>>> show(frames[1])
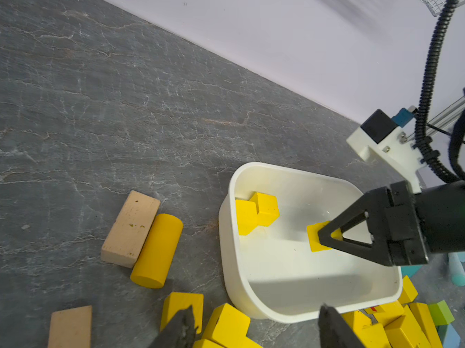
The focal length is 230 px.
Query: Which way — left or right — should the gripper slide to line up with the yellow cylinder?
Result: left
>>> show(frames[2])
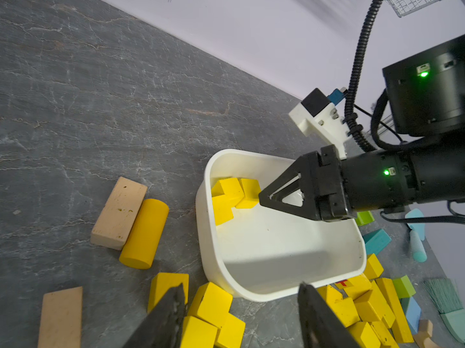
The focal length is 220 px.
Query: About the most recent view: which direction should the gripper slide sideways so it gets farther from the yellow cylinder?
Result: right
